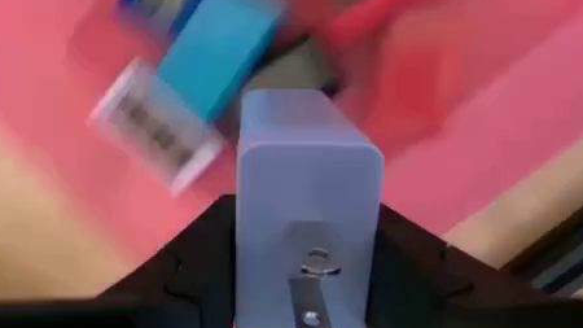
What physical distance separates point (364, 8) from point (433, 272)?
0.137 m

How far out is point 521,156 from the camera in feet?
0.720

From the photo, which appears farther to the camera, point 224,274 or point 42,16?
point 42,16

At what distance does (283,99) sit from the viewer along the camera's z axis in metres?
0.124

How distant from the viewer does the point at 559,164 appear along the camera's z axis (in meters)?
0.220

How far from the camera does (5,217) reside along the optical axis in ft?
0.812

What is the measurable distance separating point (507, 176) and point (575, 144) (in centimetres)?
3.4

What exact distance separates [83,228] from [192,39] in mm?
140

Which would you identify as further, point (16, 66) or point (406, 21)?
point (16, 66)

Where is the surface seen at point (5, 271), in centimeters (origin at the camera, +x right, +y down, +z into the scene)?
(-18.4, 7.0, 26.0)

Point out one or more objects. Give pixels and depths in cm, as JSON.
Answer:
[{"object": "lilac block", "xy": [307, 201], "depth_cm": 8.1}]

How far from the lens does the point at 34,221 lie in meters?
0.247

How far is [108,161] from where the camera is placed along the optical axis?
0.232 metres

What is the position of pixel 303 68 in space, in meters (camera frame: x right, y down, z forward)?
(0.005, -0.045, 0.196)

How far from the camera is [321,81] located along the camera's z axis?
0.198 m

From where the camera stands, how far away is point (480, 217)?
9.10 inches

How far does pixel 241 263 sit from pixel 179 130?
5.44 inches
